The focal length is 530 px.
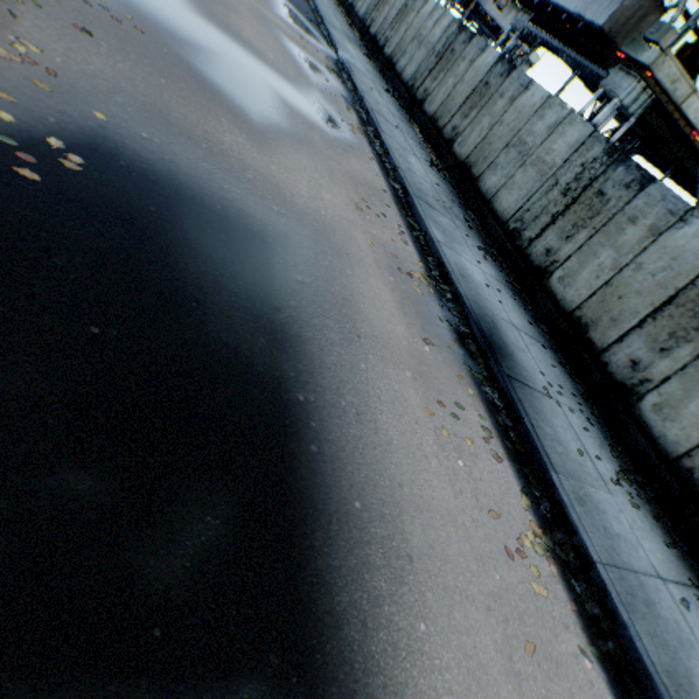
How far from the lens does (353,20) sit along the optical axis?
3012 cm

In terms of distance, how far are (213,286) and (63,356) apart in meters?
1.76

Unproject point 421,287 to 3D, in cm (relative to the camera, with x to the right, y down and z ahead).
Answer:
(118, -100, 855)

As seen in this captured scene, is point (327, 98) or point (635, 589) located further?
point (327, 98)

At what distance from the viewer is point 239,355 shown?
4.52m

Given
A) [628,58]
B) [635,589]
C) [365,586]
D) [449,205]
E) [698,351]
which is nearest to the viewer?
[365,586]

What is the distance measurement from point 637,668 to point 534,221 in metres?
9.96

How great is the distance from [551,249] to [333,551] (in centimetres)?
1003

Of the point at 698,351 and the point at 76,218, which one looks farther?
the point at 698,351

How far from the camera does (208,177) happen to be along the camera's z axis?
645cm

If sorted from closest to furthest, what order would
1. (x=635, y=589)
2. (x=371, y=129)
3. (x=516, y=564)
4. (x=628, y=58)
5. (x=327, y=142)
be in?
1. (x=516, y=564)
2. (x=635, y=589)
3. (x=327, y=142)
4. (x=371, y=129)
5. (x=628, y=58)

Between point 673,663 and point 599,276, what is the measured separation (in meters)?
7.31

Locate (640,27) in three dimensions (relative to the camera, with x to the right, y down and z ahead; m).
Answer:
(10.48, -11.54, 18.77)

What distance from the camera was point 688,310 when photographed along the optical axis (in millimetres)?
8725

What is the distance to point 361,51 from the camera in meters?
24.4

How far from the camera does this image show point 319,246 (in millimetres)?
7106

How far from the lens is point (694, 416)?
8023mm

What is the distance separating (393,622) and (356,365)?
267 centimetres

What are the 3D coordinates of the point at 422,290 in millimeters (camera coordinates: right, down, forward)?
(1203, -936, 8497)

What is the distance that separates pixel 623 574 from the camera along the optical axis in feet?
18.8

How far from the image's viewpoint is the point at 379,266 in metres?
8.03

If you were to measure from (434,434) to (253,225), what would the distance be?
322 cm

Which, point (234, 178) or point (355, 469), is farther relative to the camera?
point (234, 178)
